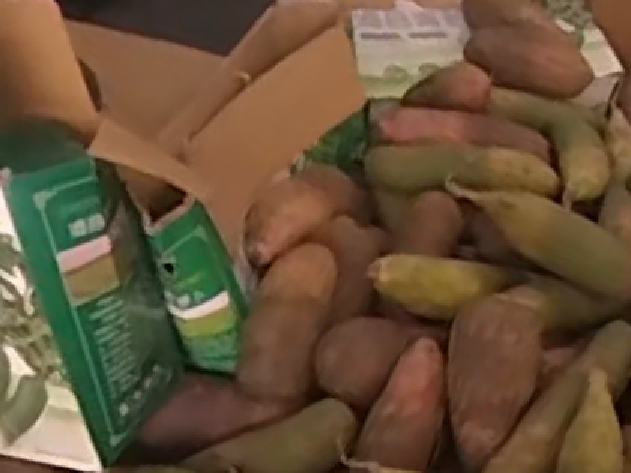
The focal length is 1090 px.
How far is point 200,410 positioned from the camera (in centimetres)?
103.0

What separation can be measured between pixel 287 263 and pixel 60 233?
0.779 ft

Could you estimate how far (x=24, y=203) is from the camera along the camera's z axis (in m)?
0.82

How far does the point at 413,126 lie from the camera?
115.9cm

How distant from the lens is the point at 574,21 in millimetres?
1481

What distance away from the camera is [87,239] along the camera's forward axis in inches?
33.59

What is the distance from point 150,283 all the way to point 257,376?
12.7 cm

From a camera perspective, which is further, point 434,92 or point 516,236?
point 434,92

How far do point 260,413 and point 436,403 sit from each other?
0.19 metres

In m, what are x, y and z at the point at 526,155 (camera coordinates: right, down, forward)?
(0.231, -0.090, 1.186)

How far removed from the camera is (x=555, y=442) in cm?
87.6

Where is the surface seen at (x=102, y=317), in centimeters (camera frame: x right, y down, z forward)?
(-16.6, 6.6, 89.0)

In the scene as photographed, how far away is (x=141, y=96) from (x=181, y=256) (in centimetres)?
43.4

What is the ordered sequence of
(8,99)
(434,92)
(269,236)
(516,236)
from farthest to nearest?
1. (434,92)
2. (269,236)
3. (516,236)
4. (8,99)

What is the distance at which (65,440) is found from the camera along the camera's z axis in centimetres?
93.0

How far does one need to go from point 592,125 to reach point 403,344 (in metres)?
0.47

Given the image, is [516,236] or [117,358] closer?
[117,358]

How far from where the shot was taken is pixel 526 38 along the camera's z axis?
1.40 m

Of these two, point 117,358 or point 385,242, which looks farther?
point 385,242

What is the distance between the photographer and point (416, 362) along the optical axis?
37.82 inches

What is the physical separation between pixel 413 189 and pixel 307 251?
0.18 meters

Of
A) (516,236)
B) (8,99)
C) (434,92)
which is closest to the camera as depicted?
(8,99)

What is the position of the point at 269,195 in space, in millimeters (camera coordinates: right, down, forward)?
(-44, -40, 1124)
